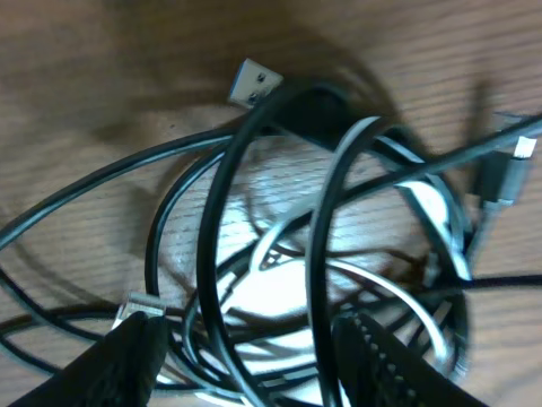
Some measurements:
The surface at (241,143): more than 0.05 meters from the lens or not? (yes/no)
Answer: Yes.
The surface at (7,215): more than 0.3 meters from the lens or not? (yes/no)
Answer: No.
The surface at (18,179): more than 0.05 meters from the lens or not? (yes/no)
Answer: Yes.
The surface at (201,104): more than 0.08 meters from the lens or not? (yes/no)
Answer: Yes.
